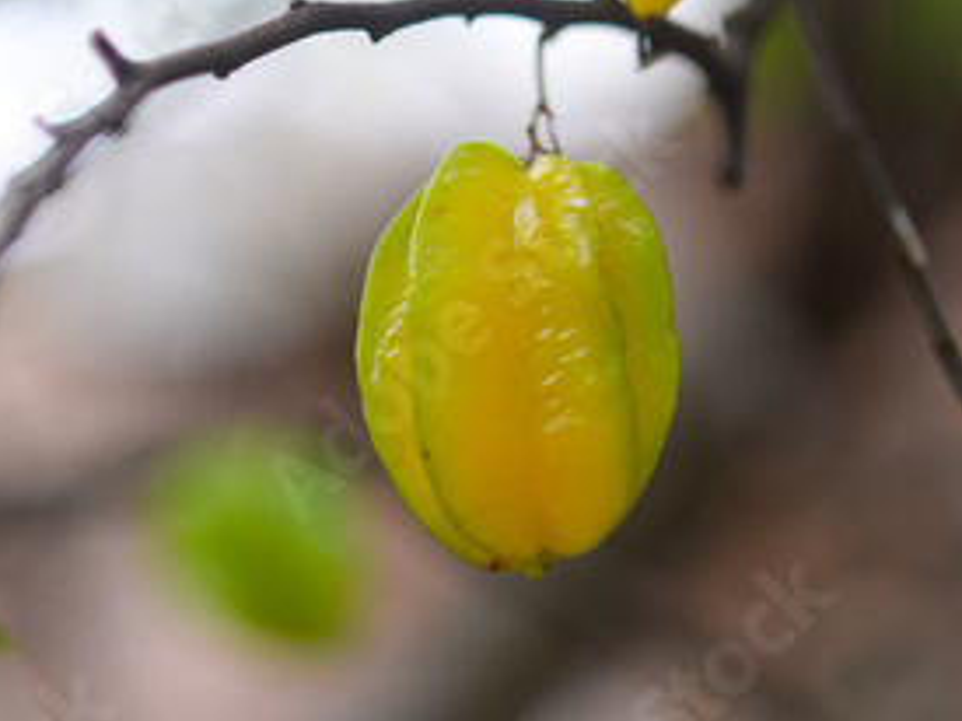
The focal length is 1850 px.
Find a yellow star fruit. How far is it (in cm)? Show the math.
Position in the image: (519, 355)
Edge pixels: (515, 159), (519, 568)
Apparent span = sqrt((519 - 515)**2 + (568 - 159)**2) = 409 px
Real span ~ 8.6 cm
Distance = focal length * real span / apparent span = 1850 * 8.6 / 409 = 38.9 cm
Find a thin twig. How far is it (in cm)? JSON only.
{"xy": [949, 344], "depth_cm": 39.6}
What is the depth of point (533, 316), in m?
0.388
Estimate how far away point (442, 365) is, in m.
0.387
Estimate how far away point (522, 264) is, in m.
0.388
